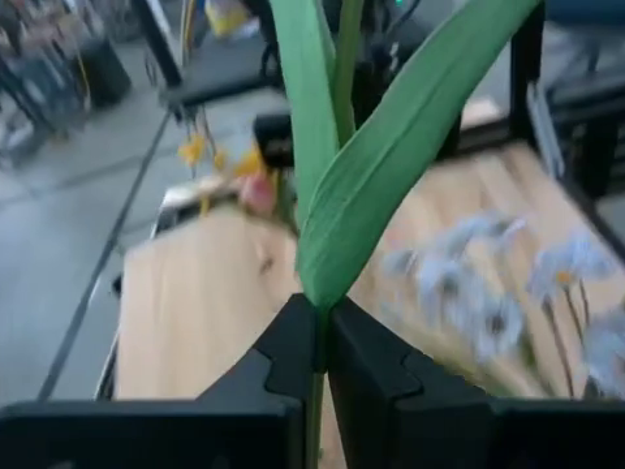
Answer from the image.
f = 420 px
How far from the camera would you say the broad leaf near [383, 155] is? Give it in centimetres.
9.8

The broad leaf near [383, 155] to point [466, 59], how far? Give it in centimetres.
2.8

Say the depth of point [33, 249]. Give it in centimetres.
261.6

Could you estimate how far point [17, 291] is from the camera? Give it in centimetres.
230.6

Which is further off, point [466, 59] or point [182, 332]?
point [182, 332]

If I'm looking through this camera, how far away is point [211, 219]? Give it in centimetres.
71.0

